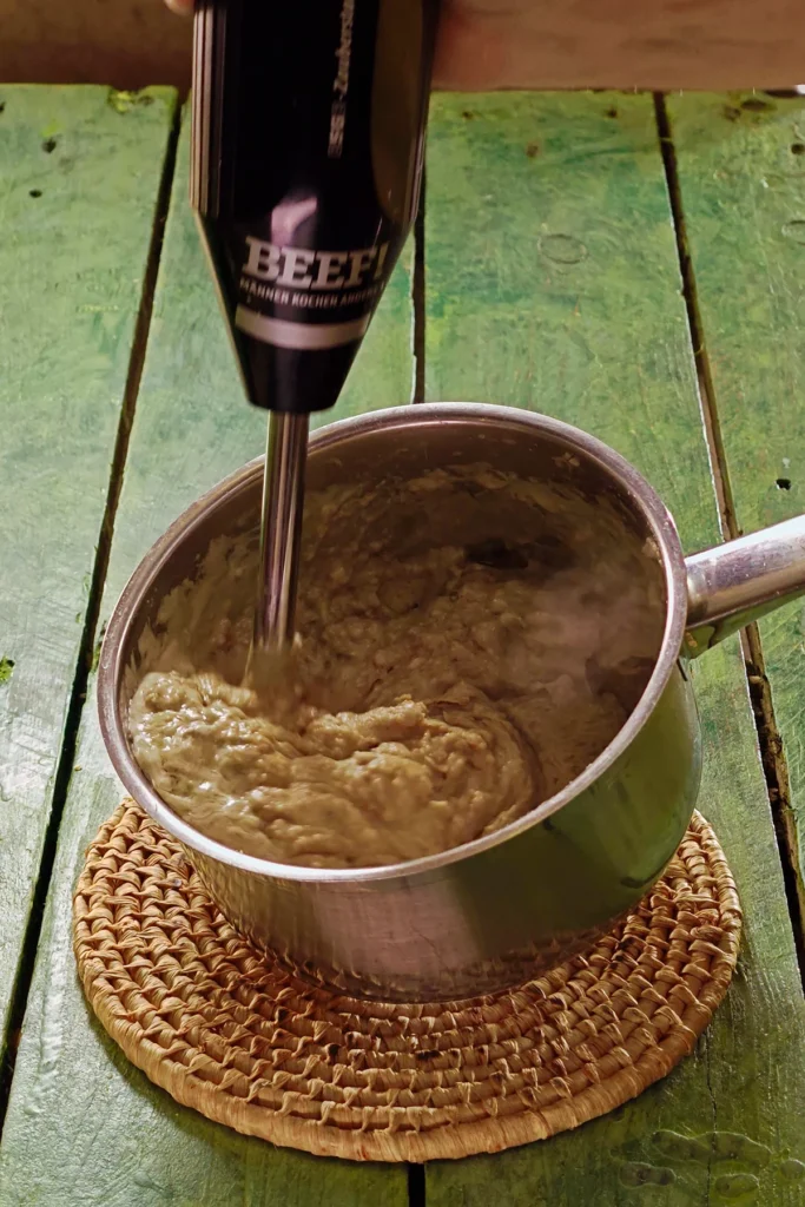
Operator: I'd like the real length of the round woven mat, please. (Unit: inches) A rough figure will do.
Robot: 7 inches
